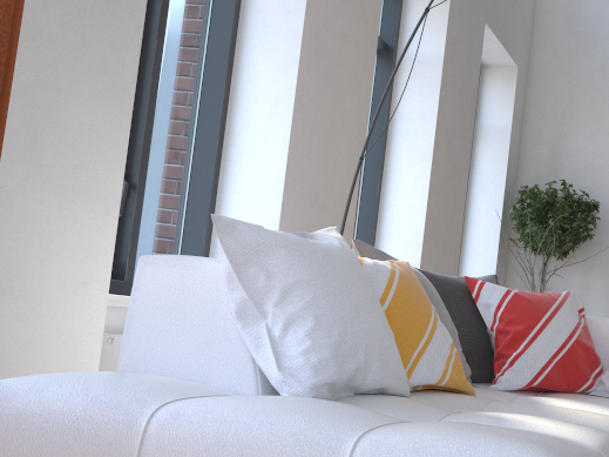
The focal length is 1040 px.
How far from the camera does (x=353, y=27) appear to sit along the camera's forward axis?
5530 millimetres

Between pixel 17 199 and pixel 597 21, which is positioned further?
pixel 597 21

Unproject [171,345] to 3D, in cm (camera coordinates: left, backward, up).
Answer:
(32, -256, -29)

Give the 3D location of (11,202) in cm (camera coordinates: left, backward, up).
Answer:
(86, -316, 7)

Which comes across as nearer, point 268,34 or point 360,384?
point 360,384

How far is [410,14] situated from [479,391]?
449 centimetres

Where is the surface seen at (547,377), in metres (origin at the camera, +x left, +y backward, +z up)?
(-0.84, -3.55, -0.52)

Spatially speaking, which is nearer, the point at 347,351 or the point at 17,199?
the point at 347,351

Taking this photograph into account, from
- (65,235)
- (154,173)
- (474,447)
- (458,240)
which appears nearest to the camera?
(474,447)

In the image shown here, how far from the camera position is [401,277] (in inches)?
117

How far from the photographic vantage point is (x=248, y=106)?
197 inches

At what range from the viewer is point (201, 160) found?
16.4 feet

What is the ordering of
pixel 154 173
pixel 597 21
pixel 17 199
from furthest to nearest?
pixel 597 21 > pixel 154 173 > pixel 17 199

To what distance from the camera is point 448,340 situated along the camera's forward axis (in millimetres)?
2975

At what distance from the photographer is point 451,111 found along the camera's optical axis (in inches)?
290

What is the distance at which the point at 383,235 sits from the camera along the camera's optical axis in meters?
7.10

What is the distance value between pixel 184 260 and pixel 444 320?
3.43ft

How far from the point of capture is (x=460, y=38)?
743 centimetres

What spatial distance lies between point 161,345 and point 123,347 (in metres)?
0.11

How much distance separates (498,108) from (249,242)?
714 cm

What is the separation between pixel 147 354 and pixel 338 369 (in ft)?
1.65

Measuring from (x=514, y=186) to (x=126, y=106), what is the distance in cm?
637

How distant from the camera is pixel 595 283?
30.1 feet
